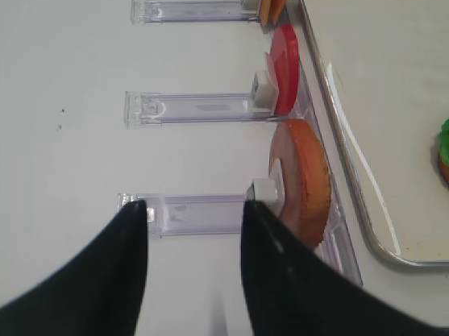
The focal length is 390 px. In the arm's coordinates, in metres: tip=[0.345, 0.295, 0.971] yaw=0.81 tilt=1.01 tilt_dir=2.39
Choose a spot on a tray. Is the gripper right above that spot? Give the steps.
Tray: pixel (376, 26)
Spot straight below the gripper: (199, 330)
Gap right in the picture ≈ 0.217 m
Gap up in the picture ≈ 0.319 m
Picture right, in the arm's axes = (cos(yaw), sin(yaw)) = (cos(0.81), sin(0.81)) = (0.689, 0.724)
Picture up, in the arm's axes = (-sin(yaw), cos(yaw)) = (-0.724, 0.689)
Move = gap right × picture right + gap up × picture up = 0.217 × (0.689, 0.724) + 0.319 × (-0.724, 0.689) = (-0.081, 0.377) m
Goal = tip + move = (0.345, 0.295) + (-0.081, 0.377) = (0.264, 0.672) m
Length of the move = √((-0.081)² + 0.377²) = 0.386 m
Lined up (within 0.02 m)? 0.386 ≥ 0.02, so no
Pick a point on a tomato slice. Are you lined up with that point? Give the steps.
Tomato slice: pixel (284, 58)
Spot straight below the gripper: (199, 330)
Gap right in the picture ≈ 0.079 m
Gap up in the picture ≈ 0.198 m
Picture right, in the arm's axes = (cos(yaw), sin(yaw)) = (cos(0.81), sin(0.81)) = (0.689, 0.724)
Picture up, in the arm's axes = (-sin(yaw), cos(yaw)) = (-0.724, 0.689)
Move = gap right × picture right + gap up × picture up = 0.079 × (0.689, 0.724) + 0.198 × (-0.724, 0.689) = (-0.089, 0.194) m
Goal = tip + move = (0.345, 0.295) + (-0.089, 0.194) = (0.256, 0.489) m
Length of the move = √((-0.089)² + 0.194²) = 0.213 m
Lined up (within 0.02 m)? 0.213 ≥ 0.02, so no
